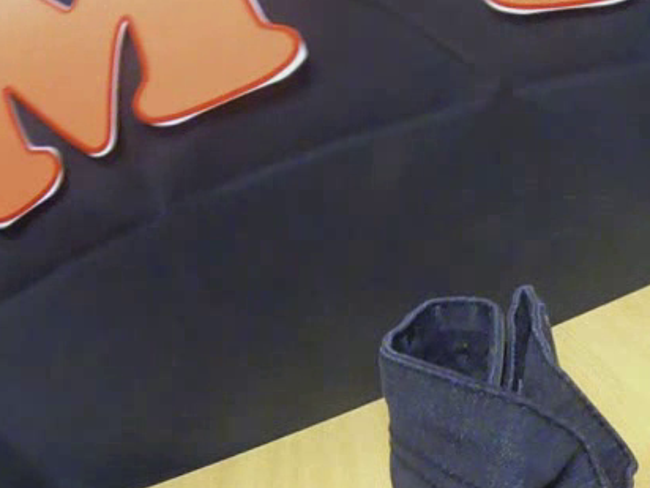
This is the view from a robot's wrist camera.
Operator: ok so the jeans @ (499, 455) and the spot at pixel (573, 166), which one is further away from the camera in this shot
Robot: spot at pixel (573, 166)
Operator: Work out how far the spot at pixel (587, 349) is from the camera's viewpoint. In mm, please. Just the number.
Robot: 479
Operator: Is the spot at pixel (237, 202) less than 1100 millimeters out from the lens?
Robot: yep
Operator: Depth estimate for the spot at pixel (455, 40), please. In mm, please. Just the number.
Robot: 397
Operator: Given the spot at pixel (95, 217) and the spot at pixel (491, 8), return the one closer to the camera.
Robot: spot at pixel (491, 8)
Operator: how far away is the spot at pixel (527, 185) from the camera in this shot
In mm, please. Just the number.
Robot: 457
